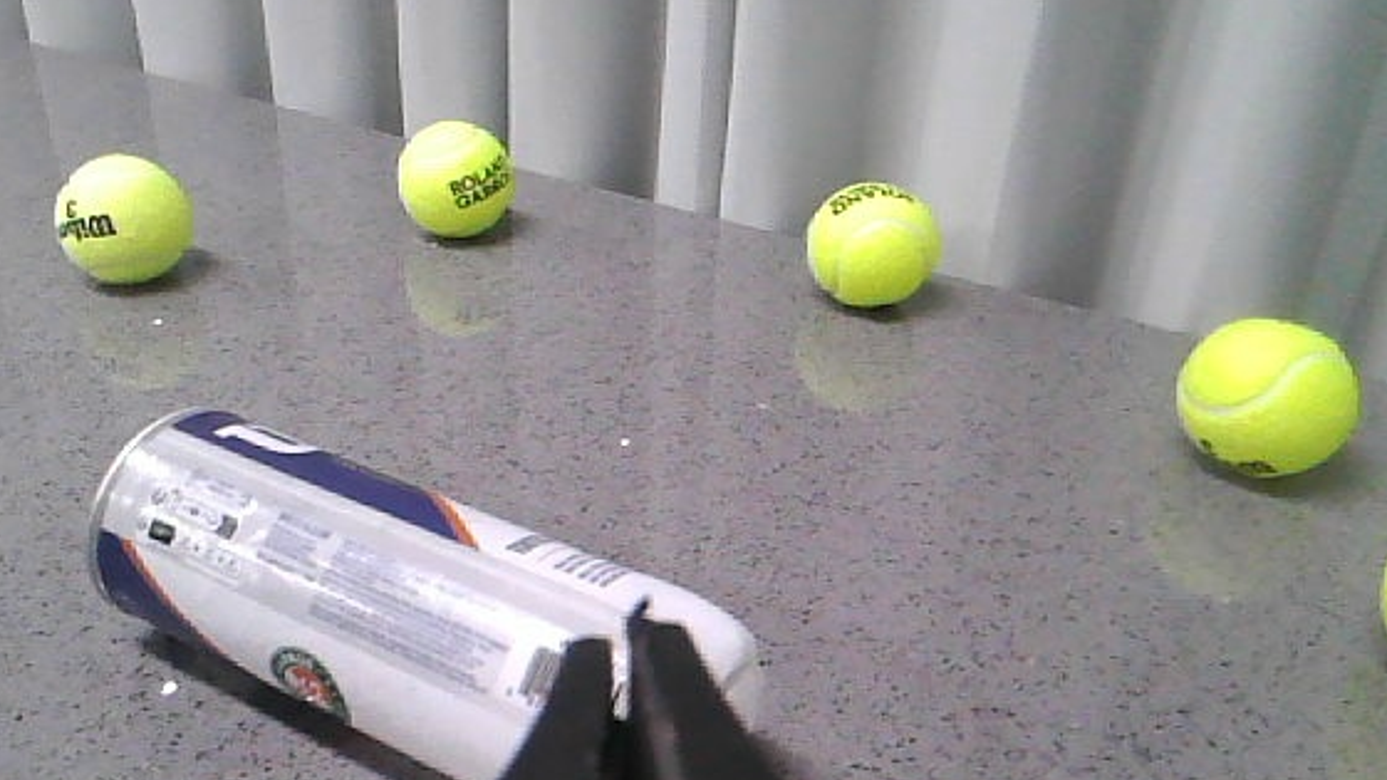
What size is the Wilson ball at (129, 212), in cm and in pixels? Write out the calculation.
Physical size ≈ 6.6 cm
Endpoints: (77, 265), (168, 174)
Apparent size = √((168 − 77)² + (265 − 174)²) = 129 px
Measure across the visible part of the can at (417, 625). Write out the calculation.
Physical size ≈ 7.0 cm
Endpoints: (375, 735), (465, 505)
Apparent size = √((465 − 375)² + (735 − 505)²) = 247 px
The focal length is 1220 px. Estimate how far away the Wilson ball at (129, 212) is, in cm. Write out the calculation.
Depth = focal length × physical size / apparent size = 1220 × 6.6 / 129 = 62.4 cm
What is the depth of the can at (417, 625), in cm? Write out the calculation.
Depth = focal length × physical size / apparent size = 1220 × 7.0 / 247 = 34.6 cm
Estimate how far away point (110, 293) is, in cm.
64.4
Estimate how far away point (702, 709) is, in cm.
9.6
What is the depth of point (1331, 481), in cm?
53.2
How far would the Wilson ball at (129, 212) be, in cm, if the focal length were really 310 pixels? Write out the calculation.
Depth = focal length × physical size / apparent size = 310 × 6.6 / 129 = 15.9 cm
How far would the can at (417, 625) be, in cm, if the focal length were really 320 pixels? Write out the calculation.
Depth = focal length × physical size / apparent size = 320 × 7.0 / 247 = 9.1 cm
